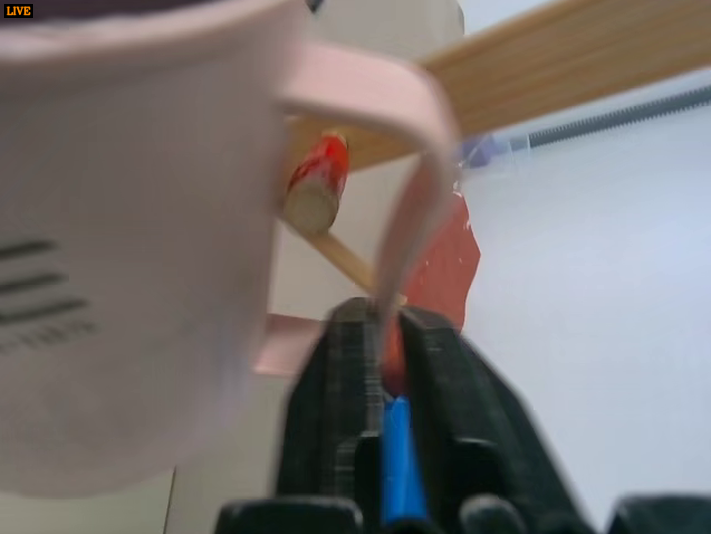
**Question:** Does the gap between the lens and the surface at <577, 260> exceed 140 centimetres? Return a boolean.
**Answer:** False

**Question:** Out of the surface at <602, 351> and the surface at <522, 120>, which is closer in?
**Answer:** The surface at <522, 120>

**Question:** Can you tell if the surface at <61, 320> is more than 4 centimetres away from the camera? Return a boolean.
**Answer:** True

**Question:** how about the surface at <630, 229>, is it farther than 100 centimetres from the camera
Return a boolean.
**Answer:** False

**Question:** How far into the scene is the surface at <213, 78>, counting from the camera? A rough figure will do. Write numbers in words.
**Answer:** Seven centimetres

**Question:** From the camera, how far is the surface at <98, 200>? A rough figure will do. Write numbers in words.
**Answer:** Seven centimetres

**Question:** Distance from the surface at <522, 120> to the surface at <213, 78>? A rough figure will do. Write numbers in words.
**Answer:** Eight centimetres

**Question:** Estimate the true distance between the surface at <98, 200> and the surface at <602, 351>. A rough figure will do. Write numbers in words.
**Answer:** Seventy centimetres

